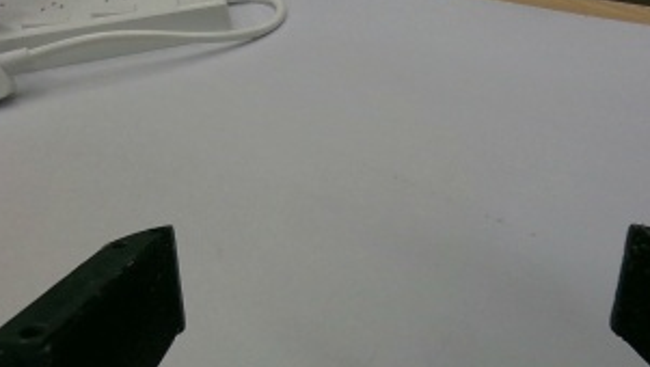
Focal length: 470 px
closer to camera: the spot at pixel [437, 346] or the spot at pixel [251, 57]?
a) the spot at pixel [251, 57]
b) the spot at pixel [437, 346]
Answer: b
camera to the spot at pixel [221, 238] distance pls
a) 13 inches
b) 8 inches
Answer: b
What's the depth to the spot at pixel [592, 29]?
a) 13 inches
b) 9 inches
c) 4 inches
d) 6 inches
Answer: a
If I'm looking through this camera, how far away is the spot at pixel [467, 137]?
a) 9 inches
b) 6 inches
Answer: a
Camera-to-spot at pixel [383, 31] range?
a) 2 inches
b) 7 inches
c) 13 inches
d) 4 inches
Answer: c
